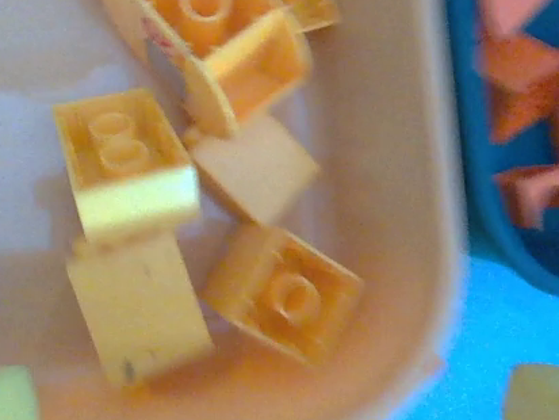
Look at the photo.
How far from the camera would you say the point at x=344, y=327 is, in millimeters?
Looks like 178 millimeters.
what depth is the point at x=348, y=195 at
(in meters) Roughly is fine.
The point at x=348, y=195 sits about 0.20 meters away.
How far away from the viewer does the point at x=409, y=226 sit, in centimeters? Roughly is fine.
Its depth is about 18 centimeters.
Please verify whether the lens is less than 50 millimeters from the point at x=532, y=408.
no
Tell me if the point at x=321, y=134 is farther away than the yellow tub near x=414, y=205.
yes
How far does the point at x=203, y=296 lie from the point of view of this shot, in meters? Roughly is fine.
Close to 0.18 meters.
